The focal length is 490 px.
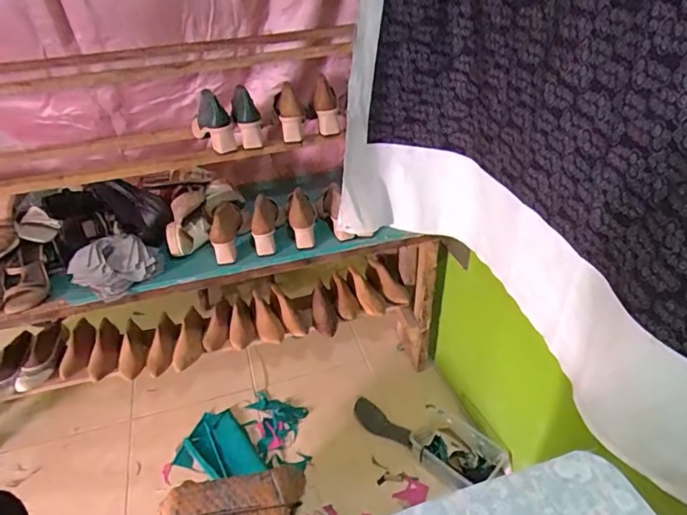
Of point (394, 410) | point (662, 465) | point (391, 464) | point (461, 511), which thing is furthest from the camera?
point (394, 410)

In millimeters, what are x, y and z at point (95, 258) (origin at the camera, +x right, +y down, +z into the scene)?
(-625, 3, 1224)

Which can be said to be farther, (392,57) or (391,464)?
(391,464)

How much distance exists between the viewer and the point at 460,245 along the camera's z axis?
1.34 m

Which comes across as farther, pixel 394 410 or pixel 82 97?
pixel 394 410

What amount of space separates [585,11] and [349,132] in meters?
0.58

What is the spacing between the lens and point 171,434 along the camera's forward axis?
1.55 meters

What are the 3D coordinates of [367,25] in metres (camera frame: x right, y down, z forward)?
(0.056, -0.545, 1.147)

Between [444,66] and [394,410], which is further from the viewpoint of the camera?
[394,410]

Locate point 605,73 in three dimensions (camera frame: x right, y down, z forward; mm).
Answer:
(401, -281, 746)

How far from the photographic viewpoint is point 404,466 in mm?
1412

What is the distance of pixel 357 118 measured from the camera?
1.21 meters

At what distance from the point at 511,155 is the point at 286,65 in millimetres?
681

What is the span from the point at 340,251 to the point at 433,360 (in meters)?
0.61

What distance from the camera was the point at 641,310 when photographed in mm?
690

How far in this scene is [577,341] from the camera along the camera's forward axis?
853 mm

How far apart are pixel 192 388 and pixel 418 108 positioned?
3.895 ft

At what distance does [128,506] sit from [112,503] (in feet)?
0.17

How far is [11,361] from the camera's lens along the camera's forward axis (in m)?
1.55

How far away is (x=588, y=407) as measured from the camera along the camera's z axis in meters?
0.81

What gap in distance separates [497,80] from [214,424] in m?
1.28

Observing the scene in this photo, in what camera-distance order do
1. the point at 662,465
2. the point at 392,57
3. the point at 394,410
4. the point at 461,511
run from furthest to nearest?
the point at 394,410 → the point at 392,57 → the point at 662,465 → the point at 461,511

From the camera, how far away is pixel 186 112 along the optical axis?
58.54 inches
